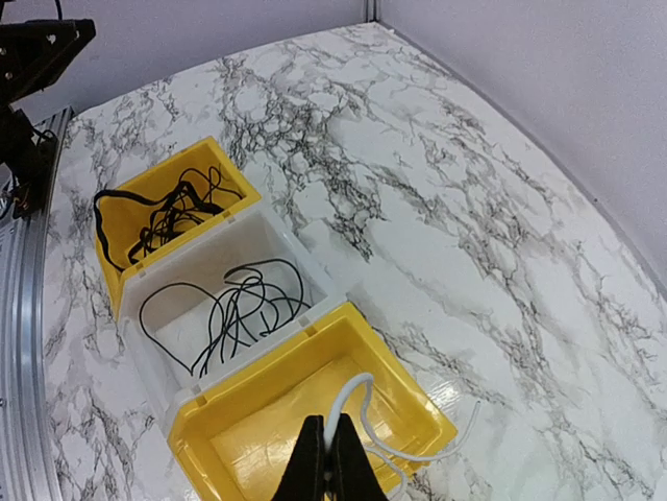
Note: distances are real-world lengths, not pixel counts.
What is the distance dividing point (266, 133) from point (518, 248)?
359 millimetres

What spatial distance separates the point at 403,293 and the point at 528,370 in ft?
0.47

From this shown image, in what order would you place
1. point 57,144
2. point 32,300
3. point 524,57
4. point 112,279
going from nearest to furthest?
point 112,279 → point 32,300 → point 524,57 → point 57,144

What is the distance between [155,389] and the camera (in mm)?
252

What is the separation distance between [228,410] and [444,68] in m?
0.63

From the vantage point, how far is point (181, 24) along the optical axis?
0.61m

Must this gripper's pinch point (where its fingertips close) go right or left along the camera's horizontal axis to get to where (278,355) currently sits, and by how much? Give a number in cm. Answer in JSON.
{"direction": "left", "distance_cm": 3.2}

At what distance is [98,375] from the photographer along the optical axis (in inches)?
11.76

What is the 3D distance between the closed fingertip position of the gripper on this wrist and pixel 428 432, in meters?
0.15

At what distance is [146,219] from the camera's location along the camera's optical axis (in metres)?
0.37

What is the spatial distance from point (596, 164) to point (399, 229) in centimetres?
30.6

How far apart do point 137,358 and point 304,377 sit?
0.15 meters

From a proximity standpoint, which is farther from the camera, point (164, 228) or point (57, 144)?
point (57, 144)

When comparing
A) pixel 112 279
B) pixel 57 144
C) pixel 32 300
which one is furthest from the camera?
pixel 57 144

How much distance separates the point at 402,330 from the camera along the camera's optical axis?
0.32 meters

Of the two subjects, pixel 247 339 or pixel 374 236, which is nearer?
pixel 247 339

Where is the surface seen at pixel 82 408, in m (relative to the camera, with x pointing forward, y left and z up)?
(0.278, 0.242, -0.161)

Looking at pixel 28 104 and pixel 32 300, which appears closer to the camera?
pixel 32 300

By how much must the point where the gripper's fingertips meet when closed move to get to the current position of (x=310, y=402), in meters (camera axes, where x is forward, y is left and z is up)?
(0.188, 0.013, -0.077)

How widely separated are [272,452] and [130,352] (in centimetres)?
15.1

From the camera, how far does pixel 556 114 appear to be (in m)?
0.42

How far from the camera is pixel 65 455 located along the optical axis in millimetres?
249

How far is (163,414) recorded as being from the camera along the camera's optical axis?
242 mm

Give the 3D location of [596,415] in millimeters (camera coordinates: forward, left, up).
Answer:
(249, -261, -161)

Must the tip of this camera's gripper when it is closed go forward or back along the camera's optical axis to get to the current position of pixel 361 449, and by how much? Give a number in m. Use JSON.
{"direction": "back", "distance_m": 0.020}

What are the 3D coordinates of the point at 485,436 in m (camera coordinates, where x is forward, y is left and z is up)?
(0.256, -0.137, -0.161)

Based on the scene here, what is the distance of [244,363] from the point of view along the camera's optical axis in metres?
0.23
